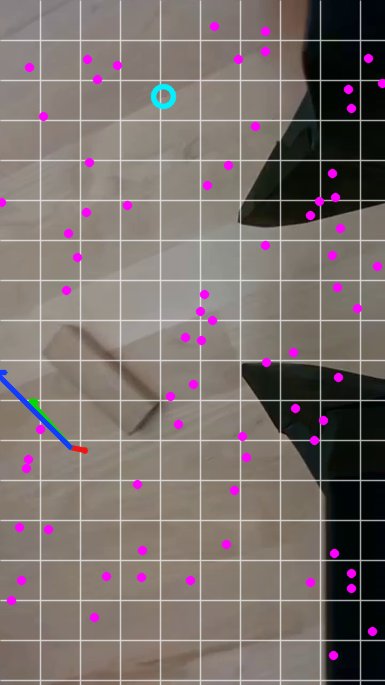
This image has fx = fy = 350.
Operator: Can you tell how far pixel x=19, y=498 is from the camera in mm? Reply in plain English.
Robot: Looks like 228 mm.
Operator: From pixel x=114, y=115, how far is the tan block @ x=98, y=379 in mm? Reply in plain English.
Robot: Estimated: 172 mm.
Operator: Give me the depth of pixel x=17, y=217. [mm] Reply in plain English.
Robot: Roughly 236 mm.
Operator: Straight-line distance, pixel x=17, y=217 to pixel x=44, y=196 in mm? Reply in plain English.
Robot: Best guess: 24 mm.
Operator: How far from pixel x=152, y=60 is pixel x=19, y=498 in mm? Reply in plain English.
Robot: The distance is about 299 mm.
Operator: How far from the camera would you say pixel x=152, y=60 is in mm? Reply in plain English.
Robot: About 221 mm from the camera.
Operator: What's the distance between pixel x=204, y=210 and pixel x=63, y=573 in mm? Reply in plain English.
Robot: Roughly 247 mm in a straight line.
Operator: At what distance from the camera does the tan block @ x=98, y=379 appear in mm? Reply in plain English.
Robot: It's roughly 206 mm from the lens.
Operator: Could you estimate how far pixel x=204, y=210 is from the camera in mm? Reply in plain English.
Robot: Its depth is about 212 mm.
